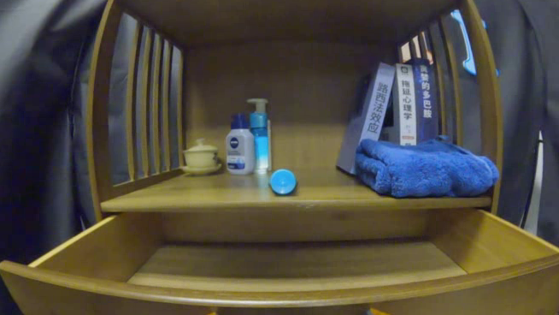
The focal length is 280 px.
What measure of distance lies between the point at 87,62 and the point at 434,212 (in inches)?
38.87

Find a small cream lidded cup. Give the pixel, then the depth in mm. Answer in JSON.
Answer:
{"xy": [201, 157], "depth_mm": 563}

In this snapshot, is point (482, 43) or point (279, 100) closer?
point (482, 43)

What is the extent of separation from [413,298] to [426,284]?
0.015m

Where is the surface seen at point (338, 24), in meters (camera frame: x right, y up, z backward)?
(0.120, 0.339, -0.536)

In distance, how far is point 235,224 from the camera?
17.34 inches

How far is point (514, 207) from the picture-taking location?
2.396 ft

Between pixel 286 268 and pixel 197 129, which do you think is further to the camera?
pixel 197 129

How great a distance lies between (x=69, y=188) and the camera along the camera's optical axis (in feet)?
1.996

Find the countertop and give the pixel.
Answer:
(217, 196)

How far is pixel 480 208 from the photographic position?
294 mm

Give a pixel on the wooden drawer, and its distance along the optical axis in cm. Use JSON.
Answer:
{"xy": [80, 303], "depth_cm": 12.6}

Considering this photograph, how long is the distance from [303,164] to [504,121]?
2.248ft

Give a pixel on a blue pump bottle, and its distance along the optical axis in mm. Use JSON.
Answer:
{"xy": [259, 134], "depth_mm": 584}

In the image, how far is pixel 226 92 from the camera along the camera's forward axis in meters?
0.652

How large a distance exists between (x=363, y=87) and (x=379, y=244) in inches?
14.52

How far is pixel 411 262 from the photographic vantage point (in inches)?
13.25

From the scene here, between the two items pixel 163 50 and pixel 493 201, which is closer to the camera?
pixel 493 201

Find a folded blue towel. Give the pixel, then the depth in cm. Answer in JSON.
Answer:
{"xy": [425, 167], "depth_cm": 28.5}

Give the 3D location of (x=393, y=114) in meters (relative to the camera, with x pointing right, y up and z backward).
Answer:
(0.211, 0.101, -0.495)

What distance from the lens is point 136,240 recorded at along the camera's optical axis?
356 millimetres

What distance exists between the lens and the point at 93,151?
307 mm
